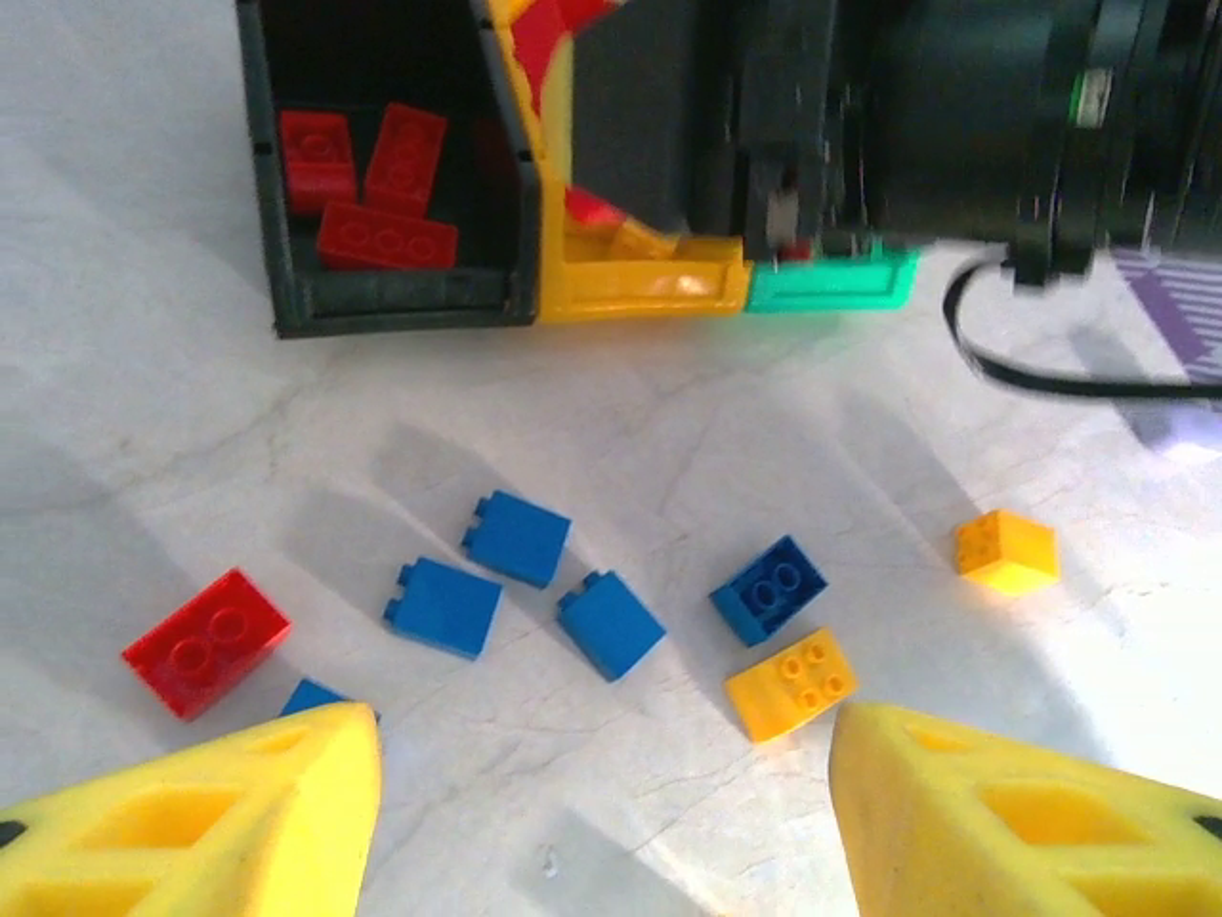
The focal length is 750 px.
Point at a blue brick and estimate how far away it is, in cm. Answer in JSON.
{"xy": [613, 629], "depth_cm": 33.0}
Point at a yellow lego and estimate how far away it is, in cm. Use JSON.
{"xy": [783, 692], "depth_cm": 33.8}
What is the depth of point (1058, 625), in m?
0.431
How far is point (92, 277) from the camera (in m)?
0.338
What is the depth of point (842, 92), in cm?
15.3
